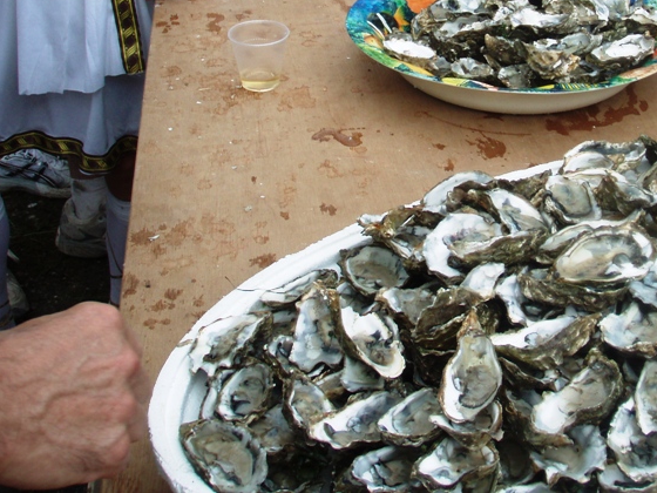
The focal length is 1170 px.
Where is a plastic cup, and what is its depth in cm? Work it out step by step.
Pixel: (259, 53)
Opposite edges: (258, 20), (261, 92)
Size in the image = √((261 - 258)² + (92 - 20)²) = 72 px
Actual size ≈ 9.1 cm
Depth = focal length · actual size / size in the image = 1170 · 9.1 / 72 = 147.9 cm
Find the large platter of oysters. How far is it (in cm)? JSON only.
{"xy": [515, 36], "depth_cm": 145.4}
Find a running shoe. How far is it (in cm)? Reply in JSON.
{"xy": [33, 174], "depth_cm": 242.7}
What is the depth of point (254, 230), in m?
1.27
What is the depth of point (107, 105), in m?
1.80
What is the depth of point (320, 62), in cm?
155.2
